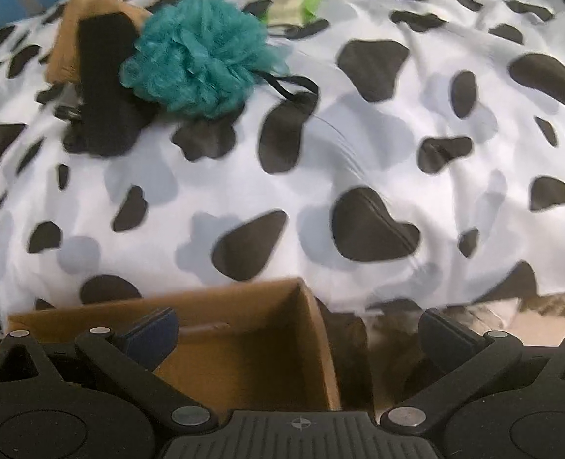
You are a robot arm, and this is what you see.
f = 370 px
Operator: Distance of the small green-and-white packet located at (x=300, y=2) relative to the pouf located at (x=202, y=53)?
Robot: Around 7.1 in.
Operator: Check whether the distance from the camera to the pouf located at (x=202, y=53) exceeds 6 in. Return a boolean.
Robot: True
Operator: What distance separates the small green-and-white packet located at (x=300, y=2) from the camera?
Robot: Around 13.8 in.
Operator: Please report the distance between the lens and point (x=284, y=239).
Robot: Around 11.1 in.
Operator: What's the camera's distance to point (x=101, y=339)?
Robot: Around 3.3 in.
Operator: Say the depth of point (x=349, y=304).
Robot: Around 11.6 in.
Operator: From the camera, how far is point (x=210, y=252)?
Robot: Around 11.2 in.
